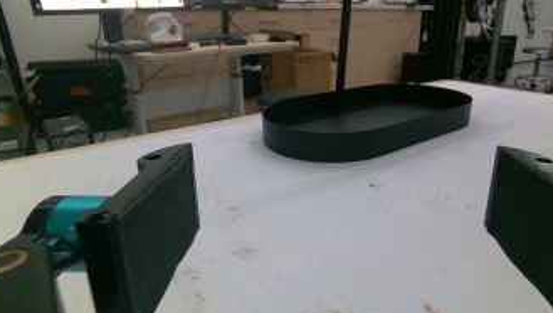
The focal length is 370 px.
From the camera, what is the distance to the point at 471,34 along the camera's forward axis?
2663 mm

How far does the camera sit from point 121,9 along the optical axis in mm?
1559

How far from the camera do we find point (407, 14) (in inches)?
112.29

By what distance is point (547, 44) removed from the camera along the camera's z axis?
129.42 inches

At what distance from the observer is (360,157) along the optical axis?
375mm

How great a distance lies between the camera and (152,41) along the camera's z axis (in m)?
1.536

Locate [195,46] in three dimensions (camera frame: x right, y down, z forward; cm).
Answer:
(-33.4, -46.1, 154.5)

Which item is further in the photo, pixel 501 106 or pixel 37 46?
pixel 37 46

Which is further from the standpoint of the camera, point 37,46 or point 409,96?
point 37,46

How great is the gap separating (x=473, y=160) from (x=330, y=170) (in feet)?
0.540

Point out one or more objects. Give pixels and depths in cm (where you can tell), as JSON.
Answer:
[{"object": "tray", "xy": [370, 122]}, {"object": "stained white mat", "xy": [353, 239], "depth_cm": 24.3}]

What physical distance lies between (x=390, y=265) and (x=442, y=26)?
3.208 feet

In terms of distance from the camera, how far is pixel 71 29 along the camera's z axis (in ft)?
7.762

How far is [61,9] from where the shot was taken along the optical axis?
4.824 feet

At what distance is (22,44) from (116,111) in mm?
838

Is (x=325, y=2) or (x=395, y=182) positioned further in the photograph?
(x=325, y=2)

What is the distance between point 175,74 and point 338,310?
1660 millimetres

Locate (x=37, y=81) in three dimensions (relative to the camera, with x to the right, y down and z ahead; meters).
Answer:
(-1.220, -0.386, 1.958)
